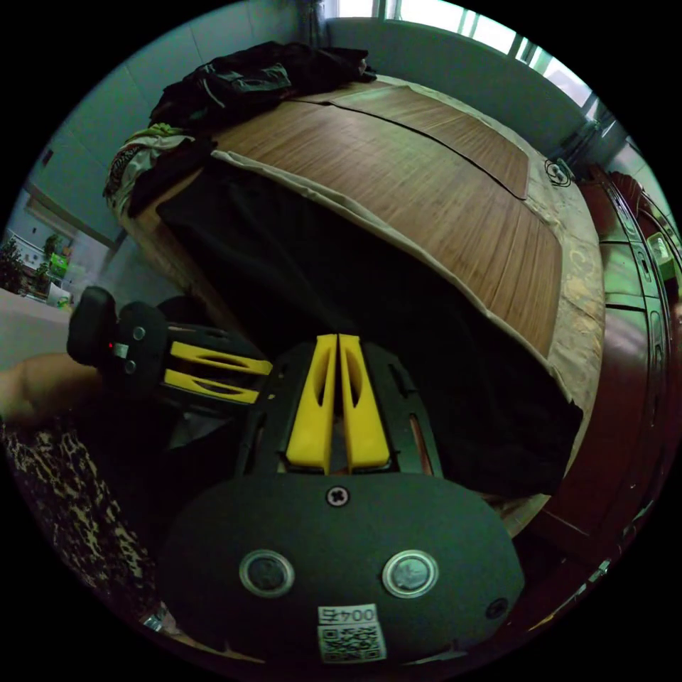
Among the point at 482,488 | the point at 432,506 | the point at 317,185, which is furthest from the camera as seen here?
the point at 317,185

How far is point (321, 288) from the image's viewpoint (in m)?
0.269

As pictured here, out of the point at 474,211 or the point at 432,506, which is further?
the point at 474,211

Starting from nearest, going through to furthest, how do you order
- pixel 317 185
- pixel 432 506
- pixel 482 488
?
1. pixel 432 506
2. pixel 482 488
3. pixel 317 185

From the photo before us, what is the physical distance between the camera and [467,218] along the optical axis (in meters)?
0.312

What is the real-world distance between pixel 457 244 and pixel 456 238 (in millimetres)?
14

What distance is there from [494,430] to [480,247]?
33.6 cm

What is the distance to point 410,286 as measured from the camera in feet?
0.880

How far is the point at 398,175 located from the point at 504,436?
0.544 metres

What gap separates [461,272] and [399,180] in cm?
23.5

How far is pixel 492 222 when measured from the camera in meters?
0.314

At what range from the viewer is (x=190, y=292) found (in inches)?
11.77

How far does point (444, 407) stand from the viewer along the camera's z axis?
0.848 ft

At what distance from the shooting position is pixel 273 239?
27.4 centimetres

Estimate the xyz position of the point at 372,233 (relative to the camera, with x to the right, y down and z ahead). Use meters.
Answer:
(0.044, -0.171, 0.270)

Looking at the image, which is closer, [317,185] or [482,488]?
[482,488]

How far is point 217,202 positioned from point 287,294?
284 mm

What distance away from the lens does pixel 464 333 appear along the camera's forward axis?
10.29 inches

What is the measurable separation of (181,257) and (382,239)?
14.84 inches

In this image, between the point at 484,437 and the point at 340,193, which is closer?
the point at 484,437

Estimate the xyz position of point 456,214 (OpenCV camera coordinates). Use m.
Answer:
(0.231, -0.270, 0.312)

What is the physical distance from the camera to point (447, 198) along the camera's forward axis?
316mm

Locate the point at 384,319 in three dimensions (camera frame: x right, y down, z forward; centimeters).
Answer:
(5.6, -3.7, 26.5)
